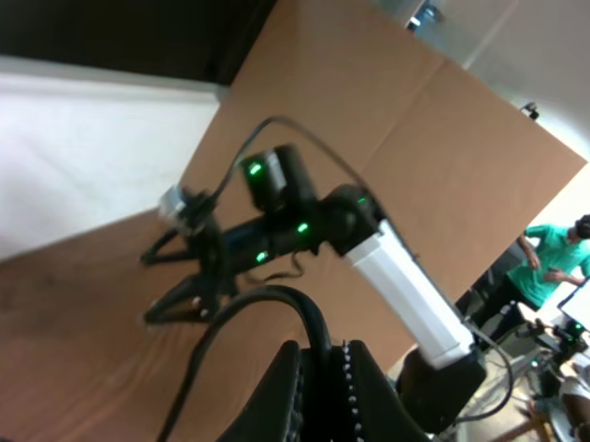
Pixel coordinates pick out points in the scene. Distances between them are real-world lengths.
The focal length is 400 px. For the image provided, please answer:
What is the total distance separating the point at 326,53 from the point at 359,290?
2.039 feet

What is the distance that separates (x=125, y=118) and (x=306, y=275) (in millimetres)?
610

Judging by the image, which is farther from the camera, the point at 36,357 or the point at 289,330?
the point at 289,330

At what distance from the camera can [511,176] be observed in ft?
2.94

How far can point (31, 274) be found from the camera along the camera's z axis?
788 millimetres

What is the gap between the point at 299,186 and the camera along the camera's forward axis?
456 mm

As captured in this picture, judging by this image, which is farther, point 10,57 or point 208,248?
point 10,57

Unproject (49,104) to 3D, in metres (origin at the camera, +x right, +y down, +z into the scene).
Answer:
(-0.371, -0.177, 0.631)

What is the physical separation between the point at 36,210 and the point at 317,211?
0.59 metres

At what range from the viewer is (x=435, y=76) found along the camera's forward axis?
0.89 metres

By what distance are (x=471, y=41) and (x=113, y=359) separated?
11.599 feet

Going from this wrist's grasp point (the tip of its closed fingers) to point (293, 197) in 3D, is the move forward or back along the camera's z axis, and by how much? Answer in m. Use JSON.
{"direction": "forward", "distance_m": 0.365}

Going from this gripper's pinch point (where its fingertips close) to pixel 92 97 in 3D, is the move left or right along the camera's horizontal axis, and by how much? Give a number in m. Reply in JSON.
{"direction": "left", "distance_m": 0.344}

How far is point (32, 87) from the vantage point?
1.937ft

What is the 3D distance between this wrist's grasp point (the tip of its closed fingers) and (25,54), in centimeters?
71.2

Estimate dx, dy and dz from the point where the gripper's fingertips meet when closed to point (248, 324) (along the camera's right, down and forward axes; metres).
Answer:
(-0.120, 0.227, 0.919)

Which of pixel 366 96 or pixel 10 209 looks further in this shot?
pixel 366 96

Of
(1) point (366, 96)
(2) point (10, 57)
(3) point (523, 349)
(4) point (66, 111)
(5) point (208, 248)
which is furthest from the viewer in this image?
(3) point (523, 349)

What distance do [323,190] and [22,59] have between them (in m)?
0.67

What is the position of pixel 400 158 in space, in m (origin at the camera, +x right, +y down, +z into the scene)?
(0.260, -0.153, 0.967)

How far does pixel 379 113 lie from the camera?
952mm

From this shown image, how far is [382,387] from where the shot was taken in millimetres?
68

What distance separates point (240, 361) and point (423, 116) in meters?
0.70

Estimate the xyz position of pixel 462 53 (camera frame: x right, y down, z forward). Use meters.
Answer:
(1.427, -1.426, 3.277)

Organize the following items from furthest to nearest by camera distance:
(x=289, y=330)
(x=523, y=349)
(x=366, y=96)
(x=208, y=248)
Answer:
(x=523, y=349) > (x=289, y=330) > (x=366, y=96) > (x=208, y=248)

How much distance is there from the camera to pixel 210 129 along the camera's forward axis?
111.3 cm

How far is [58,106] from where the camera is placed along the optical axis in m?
0.65
